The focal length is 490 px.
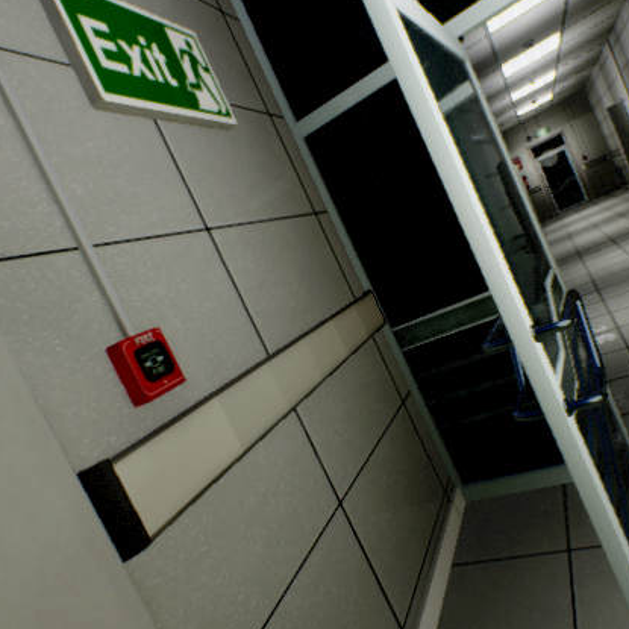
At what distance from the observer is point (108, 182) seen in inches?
49.5

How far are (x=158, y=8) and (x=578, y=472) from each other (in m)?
2.02

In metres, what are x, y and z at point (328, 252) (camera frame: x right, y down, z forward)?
(0.07, -0.28, 2.20)

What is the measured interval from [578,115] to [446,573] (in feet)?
55.7

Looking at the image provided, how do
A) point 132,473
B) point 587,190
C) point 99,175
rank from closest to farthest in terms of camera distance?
point 132,473
point 99,175
point 587,190

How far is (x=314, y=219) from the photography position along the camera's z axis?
7.24 feet

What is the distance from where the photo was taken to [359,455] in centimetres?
179

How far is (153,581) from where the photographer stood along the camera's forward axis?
969mm

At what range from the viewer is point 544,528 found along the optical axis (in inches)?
77.9

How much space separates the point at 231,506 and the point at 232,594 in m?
0.19

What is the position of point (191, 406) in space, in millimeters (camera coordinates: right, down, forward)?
(-283, 217, 1142)

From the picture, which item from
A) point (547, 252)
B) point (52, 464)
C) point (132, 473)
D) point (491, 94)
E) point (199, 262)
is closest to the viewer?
point (52, 464)

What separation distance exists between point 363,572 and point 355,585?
2.6 inches

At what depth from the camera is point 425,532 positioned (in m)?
1.99

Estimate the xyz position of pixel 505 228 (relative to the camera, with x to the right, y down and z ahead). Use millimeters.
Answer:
(615, -275, 1529)

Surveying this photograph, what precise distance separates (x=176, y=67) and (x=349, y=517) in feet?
5.22

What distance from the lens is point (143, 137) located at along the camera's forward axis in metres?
1.43

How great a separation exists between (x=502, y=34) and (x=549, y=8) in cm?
63

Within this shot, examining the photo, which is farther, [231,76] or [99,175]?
[231,76]

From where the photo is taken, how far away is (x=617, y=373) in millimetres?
3004

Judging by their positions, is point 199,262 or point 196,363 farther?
point 199,262

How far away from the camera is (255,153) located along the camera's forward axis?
1.97 meters

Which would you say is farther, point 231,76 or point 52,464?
point 231,76
